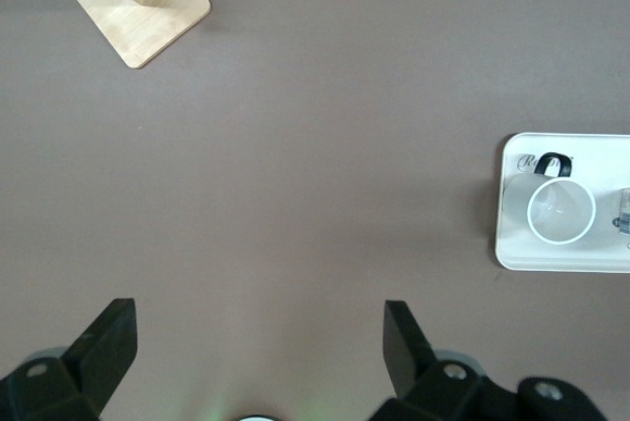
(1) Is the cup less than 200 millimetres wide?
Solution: Yes
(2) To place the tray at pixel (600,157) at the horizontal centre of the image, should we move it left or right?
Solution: Left
